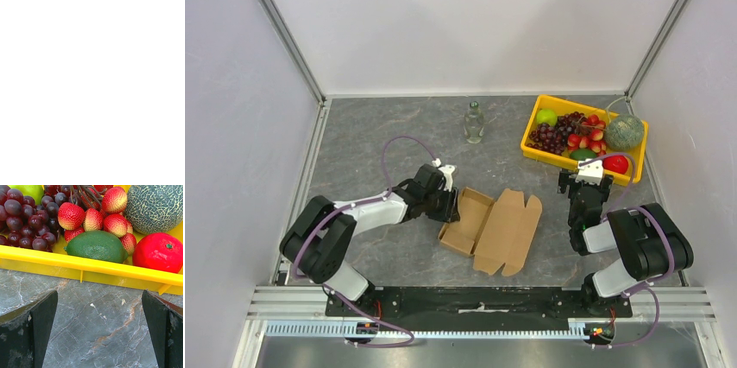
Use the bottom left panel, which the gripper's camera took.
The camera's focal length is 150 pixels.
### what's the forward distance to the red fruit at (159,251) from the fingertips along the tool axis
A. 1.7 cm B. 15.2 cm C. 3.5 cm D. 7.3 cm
D.

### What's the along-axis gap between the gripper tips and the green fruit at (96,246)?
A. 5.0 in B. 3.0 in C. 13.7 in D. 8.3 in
B.

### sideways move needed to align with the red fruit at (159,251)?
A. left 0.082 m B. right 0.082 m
B.

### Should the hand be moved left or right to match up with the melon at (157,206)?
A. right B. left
A.

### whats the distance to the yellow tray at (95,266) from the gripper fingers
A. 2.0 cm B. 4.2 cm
B.

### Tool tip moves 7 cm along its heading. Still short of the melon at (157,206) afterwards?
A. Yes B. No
A.

